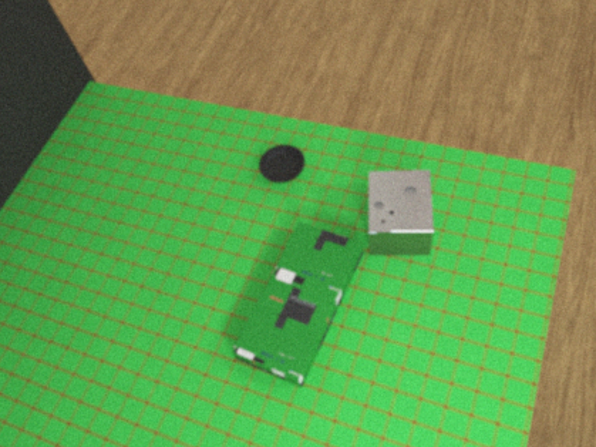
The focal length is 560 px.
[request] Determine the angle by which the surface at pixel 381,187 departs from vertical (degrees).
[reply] 90
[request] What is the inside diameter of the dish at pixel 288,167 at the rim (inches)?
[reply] 2.6
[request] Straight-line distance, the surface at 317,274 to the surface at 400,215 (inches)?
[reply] 5.3
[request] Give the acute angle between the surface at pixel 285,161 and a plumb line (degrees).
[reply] 88
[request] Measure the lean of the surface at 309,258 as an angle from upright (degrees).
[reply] 90
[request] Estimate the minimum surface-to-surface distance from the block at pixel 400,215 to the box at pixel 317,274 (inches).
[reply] 0.3
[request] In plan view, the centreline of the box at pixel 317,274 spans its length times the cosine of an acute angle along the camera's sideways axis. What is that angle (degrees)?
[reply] 65
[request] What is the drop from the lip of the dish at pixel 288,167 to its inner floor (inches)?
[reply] 0.4
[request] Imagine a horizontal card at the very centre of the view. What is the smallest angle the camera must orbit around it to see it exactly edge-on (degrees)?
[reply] 57
